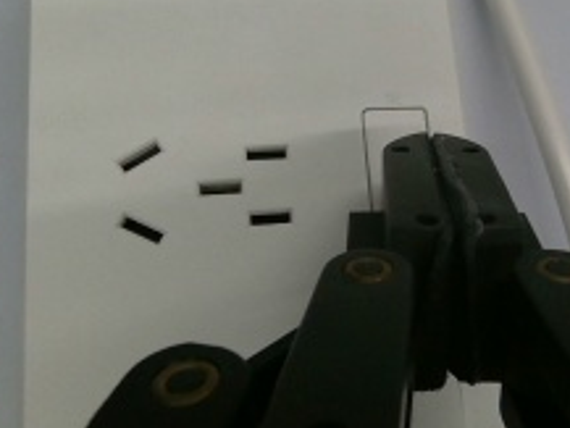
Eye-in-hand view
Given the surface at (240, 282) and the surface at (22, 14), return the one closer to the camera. The surface at (240, 282) is closer to the camera.
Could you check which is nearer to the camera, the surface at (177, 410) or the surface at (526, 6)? Pretty sure it's the surface at (177, 410).
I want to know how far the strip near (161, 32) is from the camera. Close to 11.7 cm.
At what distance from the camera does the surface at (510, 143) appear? It's roughly 14.1 cm from the lens.
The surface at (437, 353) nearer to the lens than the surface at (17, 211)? yes
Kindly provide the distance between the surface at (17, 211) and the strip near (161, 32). The distance is about 5.1 cm.
